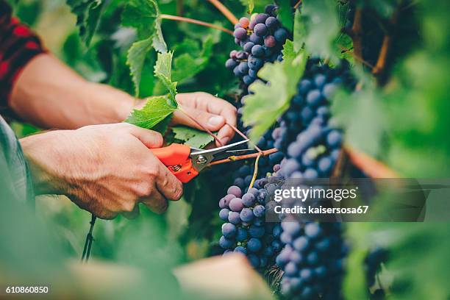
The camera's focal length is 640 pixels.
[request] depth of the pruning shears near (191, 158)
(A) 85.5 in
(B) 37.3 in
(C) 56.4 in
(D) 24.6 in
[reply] (D)
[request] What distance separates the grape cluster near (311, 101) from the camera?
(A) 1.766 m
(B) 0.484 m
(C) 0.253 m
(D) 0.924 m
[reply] (B)
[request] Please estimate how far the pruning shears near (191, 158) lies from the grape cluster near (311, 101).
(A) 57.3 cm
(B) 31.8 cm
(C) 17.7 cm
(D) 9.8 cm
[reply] (C)
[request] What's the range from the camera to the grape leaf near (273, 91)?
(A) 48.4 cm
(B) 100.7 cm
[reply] (A)
